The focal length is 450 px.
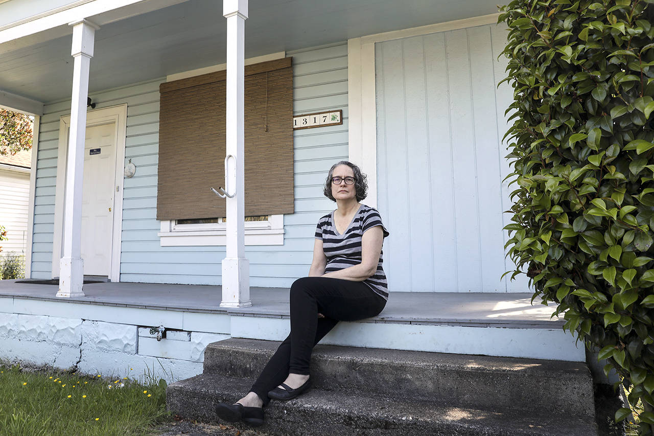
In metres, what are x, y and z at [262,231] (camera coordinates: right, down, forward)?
(-0.61, 0.13, 4.21)

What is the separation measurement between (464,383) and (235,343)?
1171mm

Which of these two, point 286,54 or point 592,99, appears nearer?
point 592,99

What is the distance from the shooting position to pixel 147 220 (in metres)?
4.91

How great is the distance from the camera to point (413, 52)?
384 cm

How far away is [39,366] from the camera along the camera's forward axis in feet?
11.0

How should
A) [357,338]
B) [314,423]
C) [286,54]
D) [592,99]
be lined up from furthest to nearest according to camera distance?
[286,54]
[357,338]
[314,423]
[592,99]

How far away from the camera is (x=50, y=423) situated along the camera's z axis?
1957mm

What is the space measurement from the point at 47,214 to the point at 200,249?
2.56 m

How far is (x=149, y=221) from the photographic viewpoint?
4906 mm

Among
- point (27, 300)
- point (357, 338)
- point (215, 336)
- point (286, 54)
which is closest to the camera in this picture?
point (357, 338)

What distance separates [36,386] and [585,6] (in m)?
3.26

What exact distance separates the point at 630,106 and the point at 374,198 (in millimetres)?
2604

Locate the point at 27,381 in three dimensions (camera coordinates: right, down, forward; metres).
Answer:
(-1.81, 0.99, 2.70)

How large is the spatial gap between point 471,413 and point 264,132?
324 cm

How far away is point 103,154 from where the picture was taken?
5.36m

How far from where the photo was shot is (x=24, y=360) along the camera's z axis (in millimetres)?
3447

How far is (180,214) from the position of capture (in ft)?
15.2

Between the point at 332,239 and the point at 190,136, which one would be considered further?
the point at 190,136

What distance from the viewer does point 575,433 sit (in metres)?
1.42

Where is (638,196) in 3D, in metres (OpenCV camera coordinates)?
(0.89, -0.06, 1.27)

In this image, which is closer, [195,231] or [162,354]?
[162,354]

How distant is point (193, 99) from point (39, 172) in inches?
107
